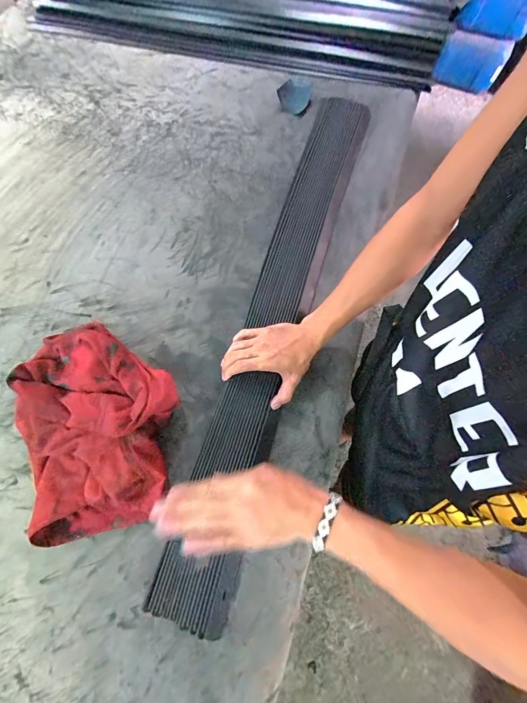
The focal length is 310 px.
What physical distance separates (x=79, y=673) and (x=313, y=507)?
363 millimetres

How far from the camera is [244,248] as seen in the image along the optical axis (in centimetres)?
64.7

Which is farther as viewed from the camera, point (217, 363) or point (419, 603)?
point (217, 363)

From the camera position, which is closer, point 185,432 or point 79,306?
point 185,432

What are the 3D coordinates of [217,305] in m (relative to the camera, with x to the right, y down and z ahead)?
(-0.088, -0.088, 0.582)

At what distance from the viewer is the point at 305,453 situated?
0.49m

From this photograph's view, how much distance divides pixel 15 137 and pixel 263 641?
1154 mm

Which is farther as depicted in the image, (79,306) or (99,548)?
(79,306)

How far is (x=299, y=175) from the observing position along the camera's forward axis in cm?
72.7

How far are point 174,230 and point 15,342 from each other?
358 millimetres

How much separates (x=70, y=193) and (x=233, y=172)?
0.36 metres

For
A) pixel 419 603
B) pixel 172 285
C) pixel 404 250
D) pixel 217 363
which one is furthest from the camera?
pixel 172 285

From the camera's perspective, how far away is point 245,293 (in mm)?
594

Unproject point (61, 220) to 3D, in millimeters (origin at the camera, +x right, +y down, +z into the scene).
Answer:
(-422, -274, 640)

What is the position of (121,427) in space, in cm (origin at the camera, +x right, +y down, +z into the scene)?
(-20.0, 10.6, 43.0)

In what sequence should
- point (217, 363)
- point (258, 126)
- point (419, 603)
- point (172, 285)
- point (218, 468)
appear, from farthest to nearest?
point (258, 126) > point (172, 285) > point (217, 363) > point (218, 468) > point (419, 603)

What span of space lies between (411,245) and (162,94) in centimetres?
79.9

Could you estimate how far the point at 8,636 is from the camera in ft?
1.29

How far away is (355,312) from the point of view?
472mm

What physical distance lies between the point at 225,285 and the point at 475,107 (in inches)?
97.65

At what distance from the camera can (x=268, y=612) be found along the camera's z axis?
413 mm

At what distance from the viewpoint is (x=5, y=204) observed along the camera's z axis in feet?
2.12

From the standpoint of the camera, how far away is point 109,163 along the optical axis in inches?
27.51
